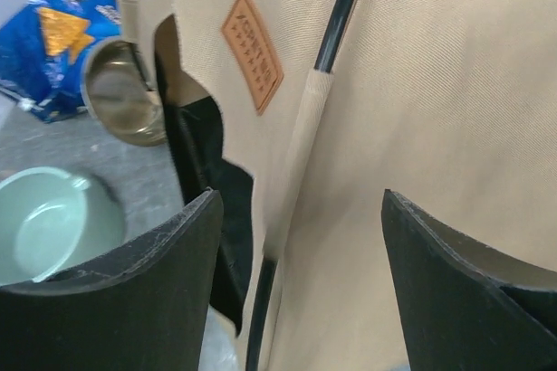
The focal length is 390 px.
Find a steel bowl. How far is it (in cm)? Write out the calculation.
Location: (123, 106)
Edges: (91, 50), (148, 146)
Size in pixels = √((148 - 91)² + (146 - 50)²) = 112 px
Physical size ≈ 12.5 cm
Depth = focal length × physical size / size in pixels = 390 × 12.5 / 112 = 43.5 cm
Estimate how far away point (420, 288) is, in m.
0.10
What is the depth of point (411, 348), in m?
0.11
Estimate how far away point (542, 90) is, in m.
0.19
